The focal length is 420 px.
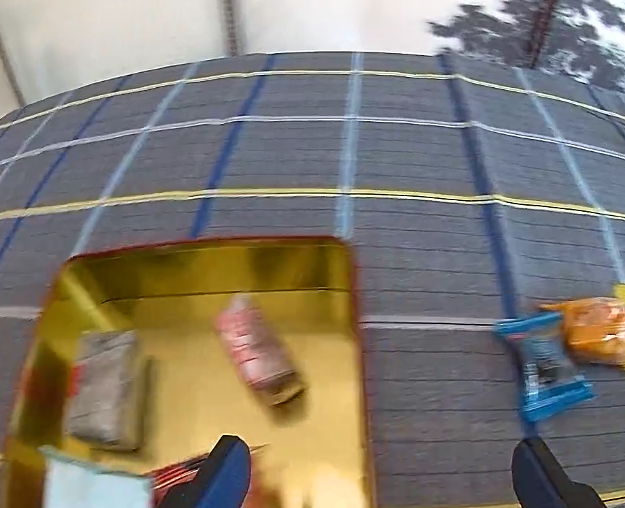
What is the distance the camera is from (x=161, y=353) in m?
0.232

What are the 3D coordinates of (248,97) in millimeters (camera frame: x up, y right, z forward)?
(167, -72, 423)

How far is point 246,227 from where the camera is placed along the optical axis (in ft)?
0.962

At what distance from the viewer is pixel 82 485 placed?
149 millimetres

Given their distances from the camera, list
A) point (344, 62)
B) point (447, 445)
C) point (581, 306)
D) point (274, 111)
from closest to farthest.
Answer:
1. point (447, 445)
2. point (581, 306)
3. point (274, 111)
4. point (344, 62)

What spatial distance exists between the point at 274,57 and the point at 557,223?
391mm

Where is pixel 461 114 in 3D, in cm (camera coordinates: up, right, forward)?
(14.3, 14.0, 38.3)

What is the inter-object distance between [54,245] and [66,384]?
0.145m

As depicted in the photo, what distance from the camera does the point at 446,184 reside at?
1.021ft

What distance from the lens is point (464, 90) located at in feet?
1.362

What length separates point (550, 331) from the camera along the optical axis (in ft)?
0.665

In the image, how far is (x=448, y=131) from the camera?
1.189ft

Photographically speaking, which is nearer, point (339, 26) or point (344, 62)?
point (344, 62)

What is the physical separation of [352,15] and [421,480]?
2.138 feet

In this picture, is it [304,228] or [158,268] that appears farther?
[304,228]

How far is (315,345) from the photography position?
228mm

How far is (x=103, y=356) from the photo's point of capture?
0.201 m

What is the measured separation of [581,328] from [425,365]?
89mm

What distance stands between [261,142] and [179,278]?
167 mm

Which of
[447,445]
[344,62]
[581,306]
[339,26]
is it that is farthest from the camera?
[339,26]

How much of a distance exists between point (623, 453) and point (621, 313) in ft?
0.268

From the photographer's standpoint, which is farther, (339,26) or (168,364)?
(339,26)

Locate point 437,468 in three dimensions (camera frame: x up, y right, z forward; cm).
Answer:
(-10.4, 5.9, 17.8)
